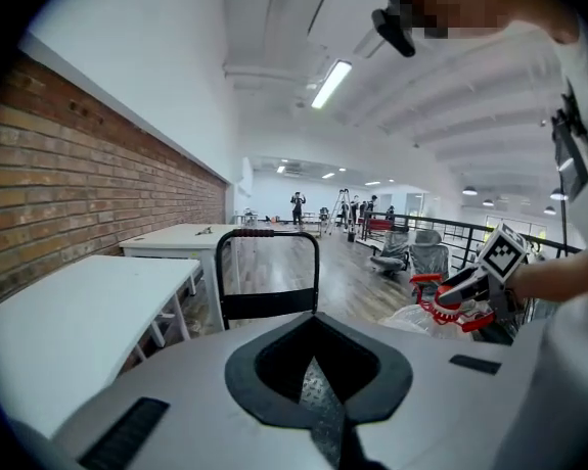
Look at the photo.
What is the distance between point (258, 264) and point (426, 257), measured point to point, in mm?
2368 mm
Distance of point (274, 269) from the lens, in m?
2.336 m
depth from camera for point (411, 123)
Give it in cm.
270.2 cm
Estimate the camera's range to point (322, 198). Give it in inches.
216.9 in
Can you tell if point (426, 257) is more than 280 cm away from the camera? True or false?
false
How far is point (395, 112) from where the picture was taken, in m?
2.643 m
